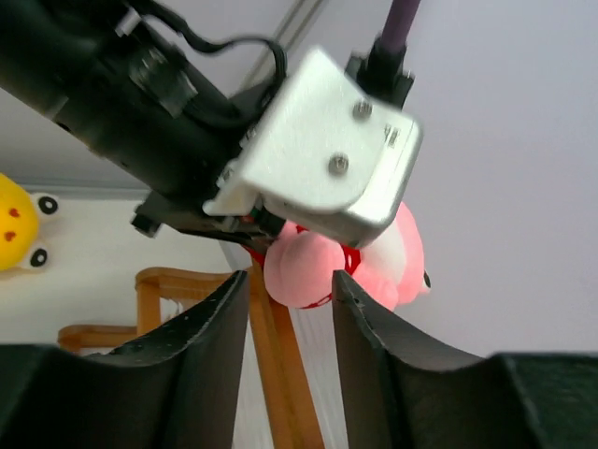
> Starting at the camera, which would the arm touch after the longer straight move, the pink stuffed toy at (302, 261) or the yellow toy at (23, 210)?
The yellow toy.
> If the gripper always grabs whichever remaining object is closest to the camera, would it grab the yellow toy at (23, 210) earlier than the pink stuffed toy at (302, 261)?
No.
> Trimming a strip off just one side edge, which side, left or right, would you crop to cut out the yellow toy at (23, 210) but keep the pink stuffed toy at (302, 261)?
Left.
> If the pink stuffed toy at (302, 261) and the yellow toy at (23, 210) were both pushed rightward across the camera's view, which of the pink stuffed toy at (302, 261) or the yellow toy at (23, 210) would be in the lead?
The pink stuffed toy.
